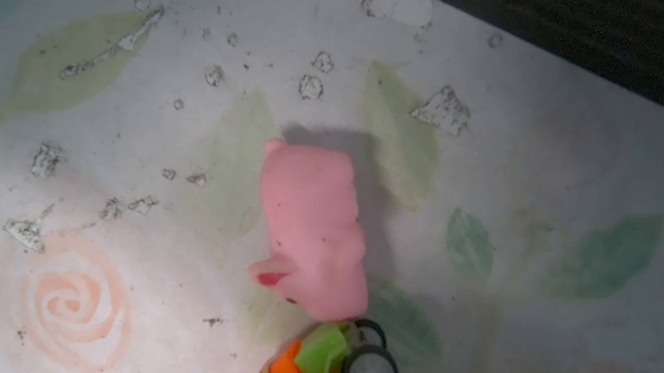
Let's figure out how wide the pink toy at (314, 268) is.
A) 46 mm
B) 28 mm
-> B) 28 mm
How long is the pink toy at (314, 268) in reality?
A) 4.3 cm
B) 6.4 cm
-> A) 4.3 cm
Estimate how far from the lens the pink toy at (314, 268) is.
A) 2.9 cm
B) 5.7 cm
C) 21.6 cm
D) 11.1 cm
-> D) 11.1 cm
